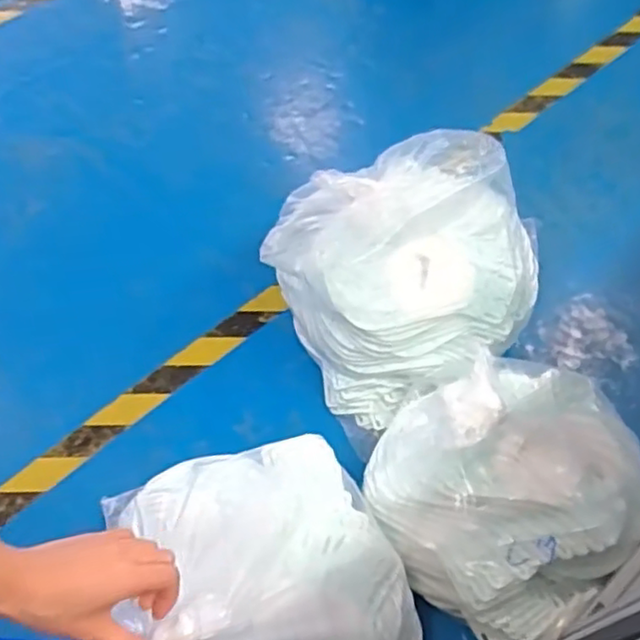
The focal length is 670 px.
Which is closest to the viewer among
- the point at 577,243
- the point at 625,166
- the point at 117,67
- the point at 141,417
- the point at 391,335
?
the point at 391,335

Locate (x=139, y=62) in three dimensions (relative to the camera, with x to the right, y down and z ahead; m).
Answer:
(-0.383, -0.546, 1.539)

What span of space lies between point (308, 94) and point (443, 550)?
0.97 m

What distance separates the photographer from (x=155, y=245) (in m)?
1.26

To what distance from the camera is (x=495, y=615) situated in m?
0.76

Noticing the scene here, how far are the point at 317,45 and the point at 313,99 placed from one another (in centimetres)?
20.9

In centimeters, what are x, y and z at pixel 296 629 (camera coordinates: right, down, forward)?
(-2.2, 28.9, 60.7)

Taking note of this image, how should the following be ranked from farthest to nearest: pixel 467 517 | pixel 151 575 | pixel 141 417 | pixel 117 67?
1. pixel 117 67
2. pixel 141 417
3. pixel 467 517
4. pixel 151 575

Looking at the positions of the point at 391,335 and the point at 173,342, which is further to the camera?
the point at 173,342

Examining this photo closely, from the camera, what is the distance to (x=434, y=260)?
0.91 m

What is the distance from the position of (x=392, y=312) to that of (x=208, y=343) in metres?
0.37

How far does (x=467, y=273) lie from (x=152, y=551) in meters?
0.57

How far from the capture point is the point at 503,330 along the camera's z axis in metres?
0.94

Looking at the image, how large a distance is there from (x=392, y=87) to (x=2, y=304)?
0.86 metres

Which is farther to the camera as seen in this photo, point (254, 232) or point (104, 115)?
point (104, 115)

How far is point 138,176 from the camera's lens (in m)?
1.36

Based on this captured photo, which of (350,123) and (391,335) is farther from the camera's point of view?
(350,123)

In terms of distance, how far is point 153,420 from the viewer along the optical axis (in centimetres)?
104.9

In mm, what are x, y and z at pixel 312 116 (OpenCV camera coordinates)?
(-12, -396, 1374)

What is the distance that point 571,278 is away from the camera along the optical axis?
3.680 feet

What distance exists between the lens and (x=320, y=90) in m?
1.41

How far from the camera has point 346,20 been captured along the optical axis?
158.4cm

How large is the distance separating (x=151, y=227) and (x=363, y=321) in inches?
22.51
